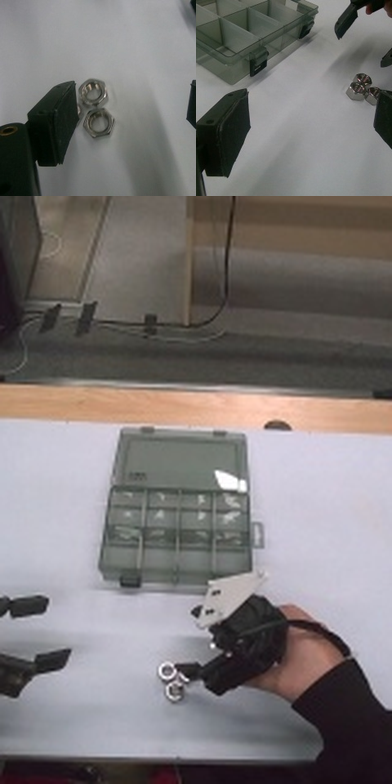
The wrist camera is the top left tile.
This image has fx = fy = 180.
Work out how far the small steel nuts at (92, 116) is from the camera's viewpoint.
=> Around 13.8 cm
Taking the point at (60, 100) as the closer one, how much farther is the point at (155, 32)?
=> Around 7.9 cm
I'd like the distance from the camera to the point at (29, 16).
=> Around 18.5 cm
